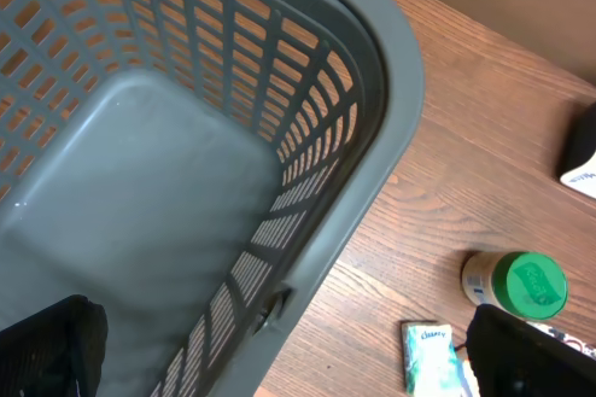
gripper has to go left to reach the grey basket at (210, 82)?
Yes
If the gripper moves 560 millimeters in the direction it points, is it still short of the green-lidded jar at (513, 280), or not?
No
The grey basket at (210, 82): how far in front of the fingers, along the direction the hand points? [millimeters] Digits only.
317
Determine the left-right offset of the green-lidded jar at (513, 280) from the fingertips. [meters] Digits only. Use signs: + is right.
0.228
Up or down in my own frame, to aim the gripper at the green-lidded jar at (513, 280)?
down
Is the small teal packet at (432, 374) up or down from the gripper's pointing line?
down
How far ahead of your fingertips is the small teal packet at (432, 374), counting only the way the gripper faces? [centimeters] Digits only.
20.9
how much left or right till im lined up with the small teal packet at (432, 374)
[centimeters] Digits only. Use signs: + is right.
15.9
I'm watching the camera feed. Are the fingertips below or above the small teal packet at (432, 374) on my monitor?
Above
